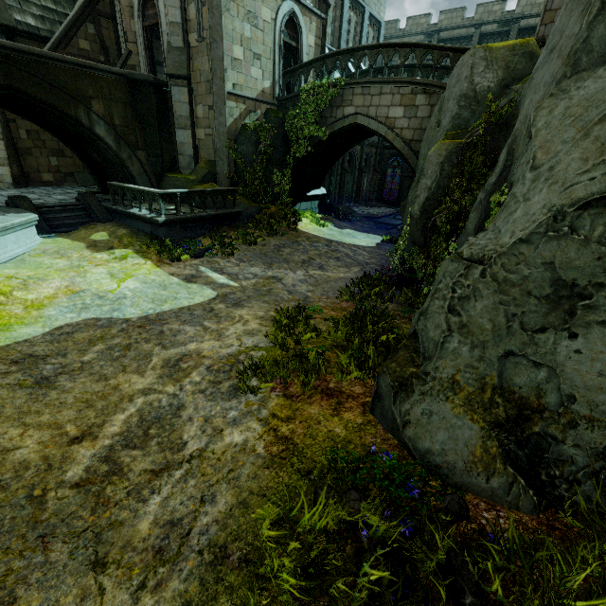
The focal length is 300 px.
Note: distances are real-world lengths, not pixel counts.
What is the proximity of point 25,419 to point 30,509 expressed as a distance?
1.40m

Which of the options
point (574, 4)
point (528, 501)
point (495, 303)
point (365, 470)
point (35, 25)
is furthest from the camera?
point (35, 25)

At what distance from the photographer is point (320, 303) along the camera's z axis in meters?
8.69

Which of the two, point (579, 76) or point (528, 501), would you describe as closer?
point (528, 501)

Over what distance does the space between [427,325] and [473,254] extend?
3.41ft

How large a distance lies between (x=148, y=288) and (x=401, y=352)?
23.7ft

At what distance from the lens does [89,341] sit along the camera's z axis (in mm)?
6137

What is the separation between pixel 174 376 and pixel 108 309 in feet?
10.6

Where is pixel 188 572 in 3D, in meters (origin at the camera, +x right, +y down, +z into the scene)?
(-1.11, 2.63, 2.96)

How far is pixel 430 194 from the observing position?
8.90 metres

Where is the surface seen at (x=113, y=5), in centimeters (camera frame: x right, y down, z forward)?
(-1077, -1689, 1719)

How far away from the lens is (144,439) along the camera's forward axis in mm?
4453

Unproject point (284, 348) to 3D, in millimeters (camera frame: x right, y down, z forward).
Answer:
(-354, 880, 5809)

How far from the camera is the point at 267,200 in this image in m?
15.6

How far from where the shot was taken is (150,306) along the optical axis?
7648 millimetres

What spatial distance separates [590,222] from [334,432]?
142 inches

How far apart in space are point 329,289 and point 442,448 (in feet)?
22.4

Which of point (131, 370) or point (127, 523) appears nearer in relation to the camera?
point (127, 523)

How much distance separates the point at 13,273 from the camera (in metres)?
8.11

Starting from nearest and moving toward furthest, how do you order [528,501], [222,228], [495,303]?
1. [528,501]
2. [495,303]
3. [222,228]

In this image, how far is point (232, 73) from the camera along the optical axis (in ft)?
43.4

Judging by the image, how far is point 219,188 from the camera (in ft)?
41.5

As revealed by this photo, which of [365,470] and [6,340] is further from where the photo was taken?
[6,340]
